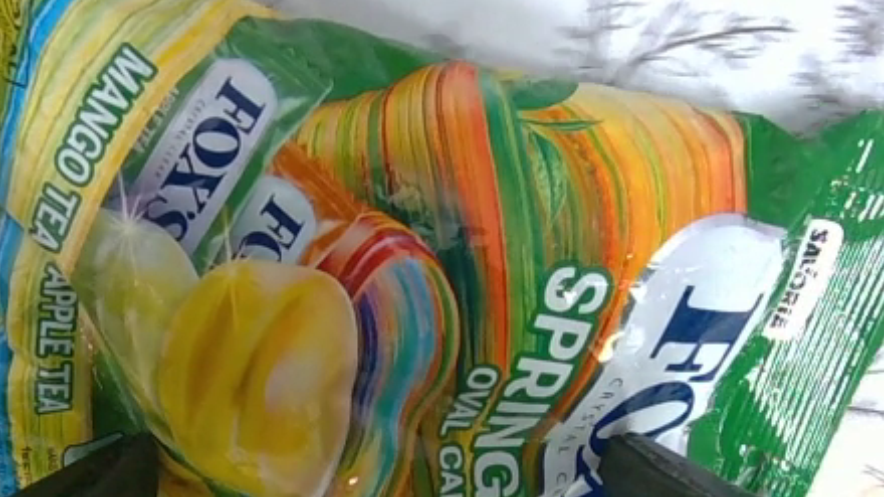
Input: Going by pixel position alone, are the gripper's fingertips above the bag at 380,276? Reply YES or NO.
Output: NO.
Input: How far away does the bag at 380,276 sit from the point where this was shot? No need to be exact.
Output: 12 centimetres from the camera.
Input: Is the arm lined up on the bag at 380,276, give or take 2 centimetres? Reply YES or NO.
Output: NO
